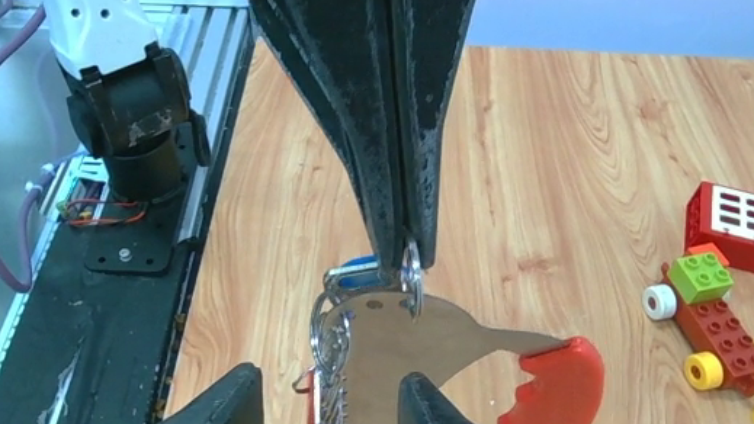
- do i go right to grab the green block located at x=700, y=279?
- Yes.
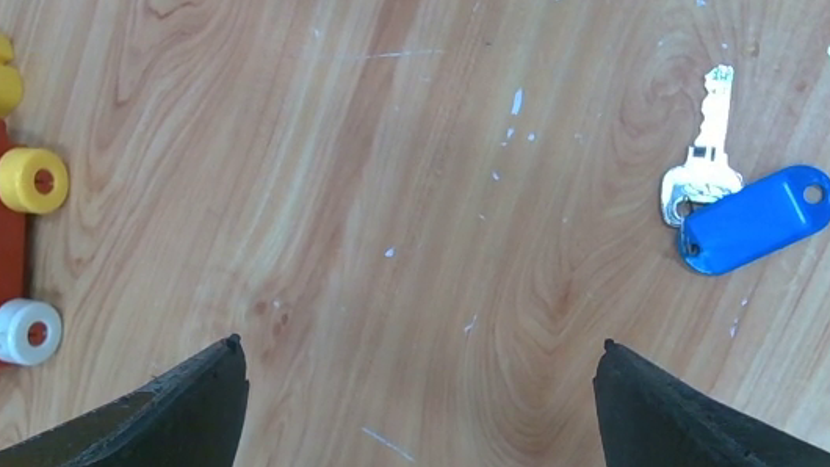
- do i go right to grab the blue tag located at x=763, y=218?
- Yes.
